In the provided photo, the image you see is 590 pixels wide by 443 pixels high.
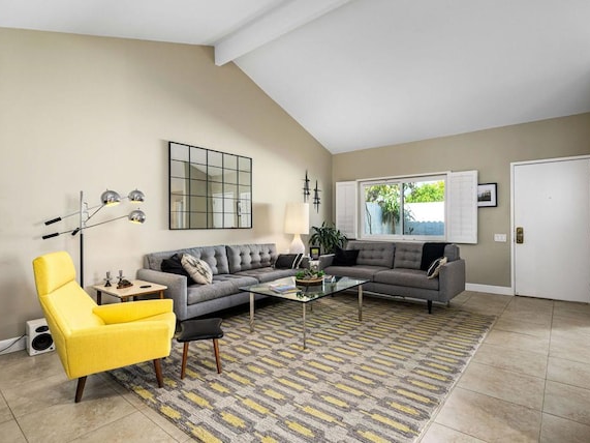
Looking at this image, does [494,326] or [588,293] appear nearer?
[494,326]

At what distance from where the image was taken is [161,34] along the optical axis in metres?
4.09

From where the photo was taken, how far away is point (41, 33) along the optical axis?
332 centimetres

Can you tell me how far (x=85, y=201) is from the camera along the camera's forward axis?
360cm

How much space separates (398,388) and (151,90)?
165 inches

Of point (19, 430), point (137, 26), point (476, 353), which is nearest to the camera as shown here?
point (19, 430)

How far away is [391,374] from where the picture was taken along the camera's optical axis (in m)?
2.68

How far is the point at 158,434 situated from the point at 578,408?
259 centimetres

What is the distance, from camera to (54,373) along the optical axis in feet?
8.87

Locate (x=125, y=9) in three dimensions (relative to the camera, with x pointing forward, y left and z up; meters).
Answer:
(3.36, 1.68, 2.09)

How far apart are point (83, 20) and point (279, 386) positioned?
12.5ft

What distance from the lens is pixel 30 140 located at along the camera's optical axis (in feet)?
10.6

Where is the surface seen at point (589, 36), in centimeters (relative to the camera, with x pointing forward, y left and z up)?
(370, -312, 196)

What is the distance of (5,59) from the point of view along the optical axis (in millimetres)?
3103

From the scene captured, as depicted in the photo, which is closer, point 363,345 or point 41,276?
point 41,276

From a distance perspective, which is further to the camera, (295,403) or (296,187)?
(296,187)

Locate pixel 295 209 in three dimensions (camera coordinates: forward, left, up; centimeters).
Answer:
(586, 0, 20)

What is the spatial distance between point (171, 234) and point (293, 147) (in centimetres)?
294

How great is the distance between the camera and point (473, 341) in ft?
11.2

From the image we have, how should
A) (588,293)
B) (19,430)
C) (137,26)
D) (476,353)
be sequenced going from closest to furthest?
1. (19,430)
2. (476,353)
3. (137,26)
4. (588,293)

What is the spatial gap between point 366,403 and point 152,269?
114 inches

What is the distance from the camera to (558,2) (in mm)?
3391

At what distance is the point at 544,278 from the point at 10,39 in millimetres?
7155
